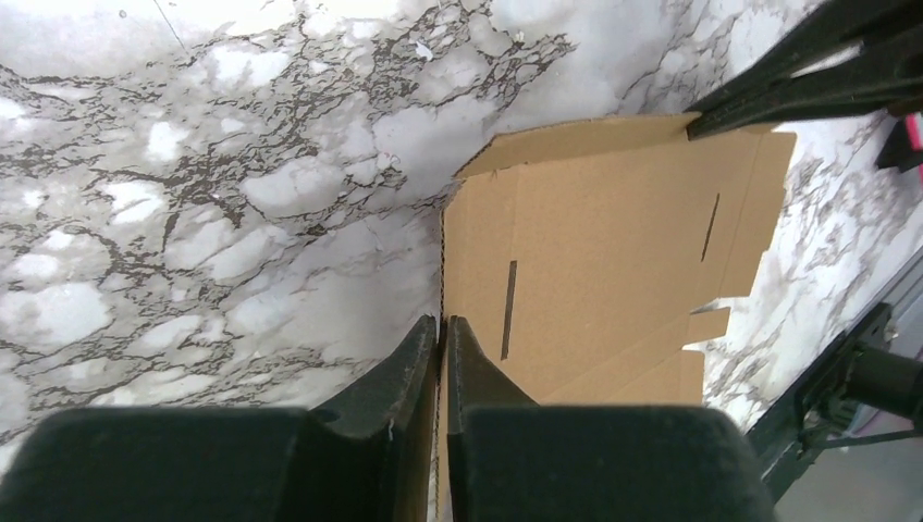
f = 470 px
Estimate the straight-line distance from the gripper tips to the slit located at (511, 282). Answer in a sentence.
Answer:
The fingertips are 7.2 centimetres from the slit located at (511, 282).
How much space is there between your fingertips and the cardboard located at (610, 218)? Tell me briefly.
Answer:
13.4 centimetres from the fingertips.
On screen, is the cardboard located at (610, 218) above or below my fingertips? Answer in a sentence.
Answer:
In the image, the cardboard located at (610, 218) is above the fingertips.
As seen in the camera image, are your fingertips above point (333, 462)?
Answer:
Yes.
